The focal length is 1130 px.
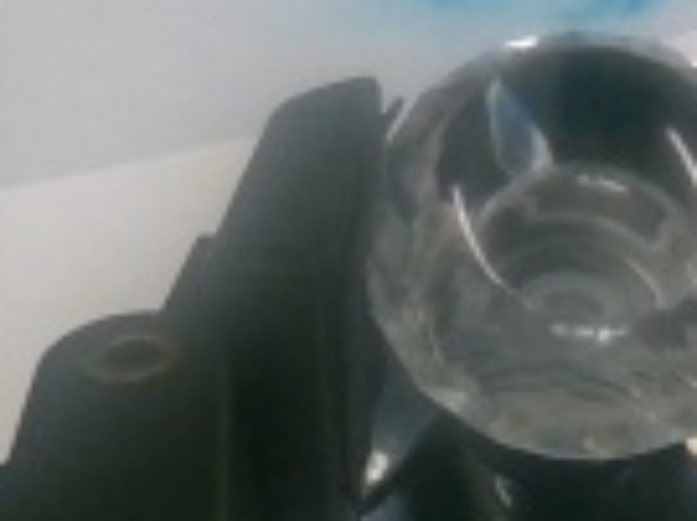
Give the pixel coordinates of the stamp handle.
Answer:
[591,234]

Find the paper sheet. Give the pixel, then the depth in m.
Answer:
(136, 224), 0.160 m

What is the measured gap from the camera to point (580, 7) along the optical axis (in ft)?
0.550

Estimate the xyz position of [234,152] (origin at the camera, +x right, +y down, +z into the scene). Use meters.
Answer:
(-0.016, -0.016, 0.163)

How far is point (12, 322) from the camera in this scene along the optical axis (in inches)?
6.15

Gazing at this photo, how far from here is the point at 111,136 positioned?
167 mm

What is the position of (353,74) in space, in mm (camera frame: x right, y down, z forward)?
(1, -28, 167)

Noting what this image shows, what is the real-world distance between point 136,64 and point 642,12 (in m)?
0.077

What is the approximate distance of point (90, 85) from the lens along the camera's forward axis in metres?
0.171

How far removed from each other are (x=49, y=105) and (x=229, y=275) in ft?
0.332

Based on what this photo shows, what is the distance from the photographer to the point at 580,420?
0.079 meters

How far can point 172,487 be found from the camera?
63 mm

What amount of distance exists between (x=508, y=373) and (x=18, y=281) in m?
0.096

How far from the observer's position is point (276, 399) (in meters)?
0.079

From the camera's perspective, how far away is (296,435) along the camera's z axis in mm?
80
